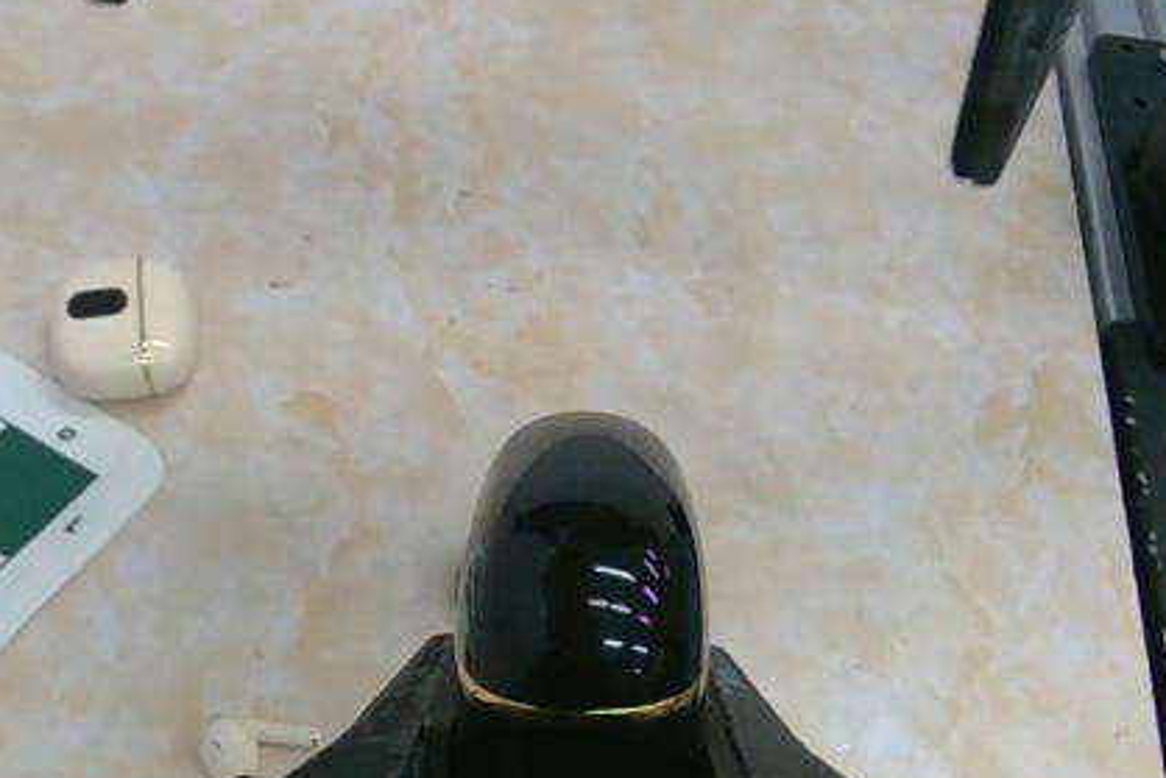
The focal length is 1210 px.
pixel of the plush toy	No plush toy in view
white earbud in view	Yep
white case pixel	column 126, row 330
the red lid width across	No red lid in this image
charging case pixel	column 578, row 648
